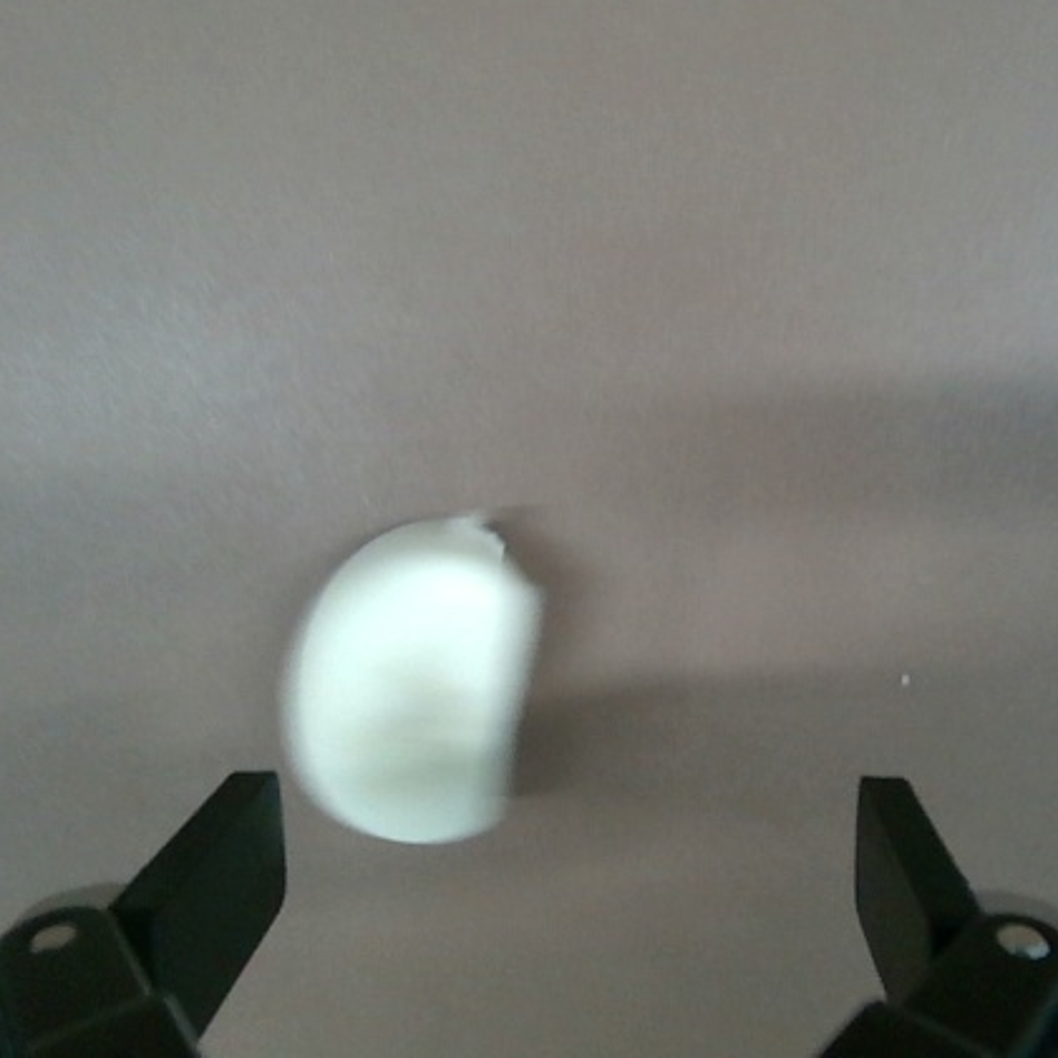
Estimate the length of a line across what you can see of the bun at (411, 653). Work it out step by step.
Actual size ≈ 7.0 cm
Edge pixels: (376, 838), (437, 519)
Apparent size = √((437 - 376)² + (838 - 519)²) = 325 px
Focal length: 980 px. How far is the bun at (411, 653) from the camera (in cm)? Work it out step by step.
Distance from the camera = focal length · actual size / apparent size = 980 · 7.0 / 325 = 21.1 cm
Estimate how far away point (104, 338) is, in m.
0.22
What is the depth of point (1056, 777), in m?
0.23
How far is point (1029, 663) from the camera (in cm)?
22.6
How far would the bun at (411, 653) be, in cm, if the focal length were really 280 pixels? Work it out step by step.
Distance from the camera = focal length · actual size / apparent size = 280 · 7.0 / 325 = 6.0 cm
